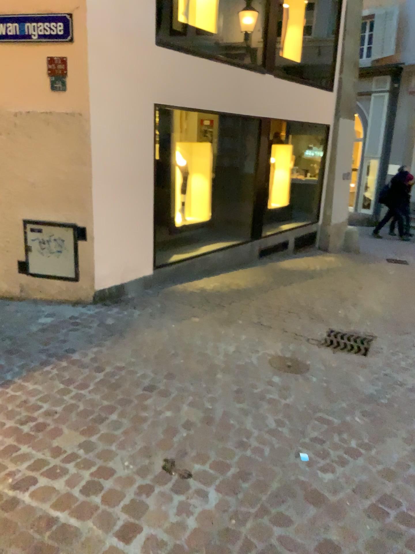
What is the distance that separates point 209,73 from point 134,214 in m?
1.77

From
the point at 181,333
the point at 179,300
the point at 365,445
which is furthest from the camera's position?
the point at 179,300

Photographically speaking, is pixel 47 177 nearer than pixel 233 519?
No

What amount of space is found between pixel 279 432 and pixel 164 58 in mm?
3618

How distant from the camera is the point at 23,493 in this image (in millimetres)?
1892

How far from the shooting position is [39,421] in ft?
7.95

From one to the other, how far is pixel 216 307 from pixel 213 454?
2.32 meters

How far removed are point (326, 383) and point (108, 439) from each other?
1504 mm

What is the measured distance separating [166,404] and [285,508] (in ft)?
3.17

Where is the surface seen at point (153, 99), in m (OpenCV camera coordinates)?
(-0.51, -1.63, 4.42)

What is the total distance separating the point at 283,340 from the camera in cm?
381

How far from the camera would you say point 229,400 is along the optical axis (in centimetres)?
276

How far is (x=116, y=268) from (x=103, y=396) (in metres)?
1.98

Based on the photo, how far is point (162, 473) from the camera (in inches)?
81.2

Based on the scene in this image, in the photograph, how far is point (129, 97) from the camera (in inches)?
165

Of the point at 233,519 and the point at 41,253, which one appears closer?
the point at 233,519

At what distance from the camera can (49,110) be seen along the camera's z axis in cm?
400

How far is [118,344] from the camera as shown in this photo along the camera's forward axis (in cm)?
347

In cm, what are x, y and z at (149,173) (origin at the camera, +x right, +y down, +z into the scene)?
(-56, -95, 452)

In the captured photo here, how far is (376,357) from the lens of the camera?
3.55 metres

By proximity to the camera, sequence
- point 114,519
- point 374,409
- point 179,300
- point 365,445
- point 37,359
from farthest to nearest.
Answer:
point 179,300
point 37,359
point 374,409
point 365,445
point 114,519

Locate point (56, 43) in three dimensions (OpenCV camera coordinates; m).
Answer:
(-1.24, -1.87, 3.82)
